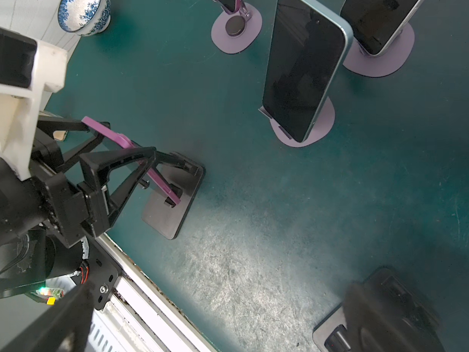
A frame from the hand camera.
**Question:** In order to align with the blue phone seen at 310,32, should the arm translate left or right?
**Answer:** Right

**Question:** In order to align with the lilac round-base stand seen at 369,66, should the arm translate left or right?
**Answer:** Right

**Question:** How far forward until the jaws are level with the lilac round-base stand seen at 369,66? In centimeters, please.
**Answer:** 28.6 centimeters

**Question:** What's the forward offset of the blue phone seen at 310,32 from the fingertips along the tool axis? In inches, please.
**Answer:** 6.3 inches

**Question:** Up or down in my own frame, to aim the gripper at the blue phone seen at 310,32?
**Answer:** Up

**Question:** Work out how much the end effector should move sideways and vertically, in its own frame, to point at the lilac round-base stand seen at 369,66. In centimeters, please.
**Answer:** Right by 19.9 centimeters, up by 3.2 centimeters

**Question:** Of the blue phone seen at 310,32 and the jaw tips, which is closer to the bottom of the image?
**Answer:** The jaw tips

